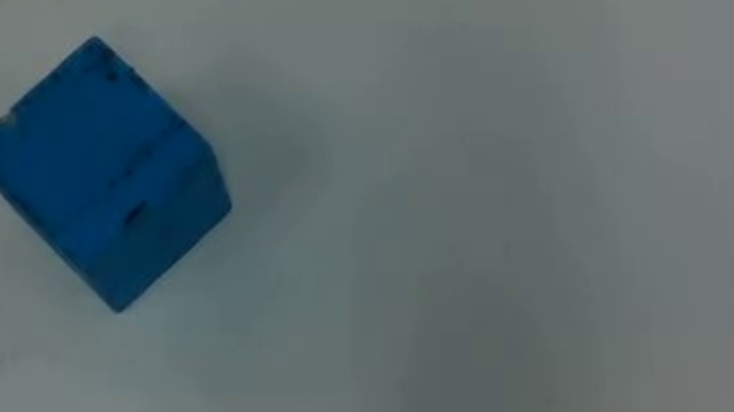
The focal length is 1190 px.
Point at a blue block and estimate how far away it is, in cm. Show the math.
Position in the image: (108, 172)
Endpoints: (28, 94), (185, 251)
Apparent span = sqrt((185 - 28)**2 + (251 - 94)**2) = 222 px
True span ~ 6.4 cm
Depth = focal length * true span / apparent span = 1190 * 6.4 / 222 = 34.3 cm
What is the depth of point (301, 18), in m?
0.383
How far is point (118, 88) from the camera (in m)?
0.328
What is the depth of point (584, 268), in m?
0.358
